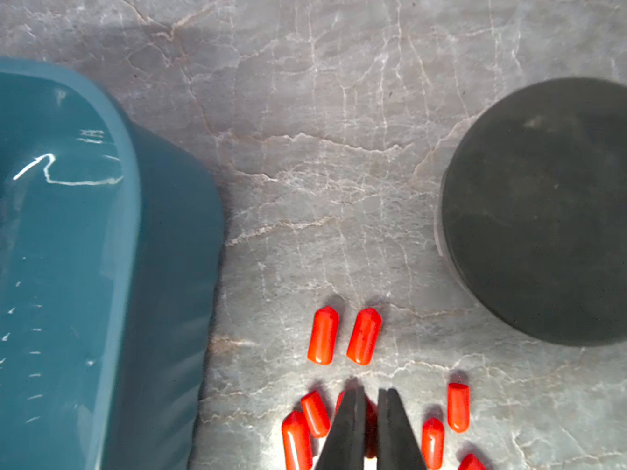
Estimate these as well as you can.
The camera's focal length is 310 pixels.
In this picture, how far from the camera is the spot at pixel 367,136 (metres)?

around 0.152 m

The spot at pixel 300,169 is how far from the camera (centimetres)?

around 16.3 cm

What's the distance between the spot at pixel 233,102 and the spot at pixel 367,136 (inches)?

around 3.0 in

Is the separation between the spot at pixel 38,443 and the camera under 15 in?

yes

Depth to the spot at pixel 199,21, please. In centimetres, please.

around 18.7 cm

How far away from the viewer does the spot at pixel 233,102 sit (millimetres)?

around 177 mm

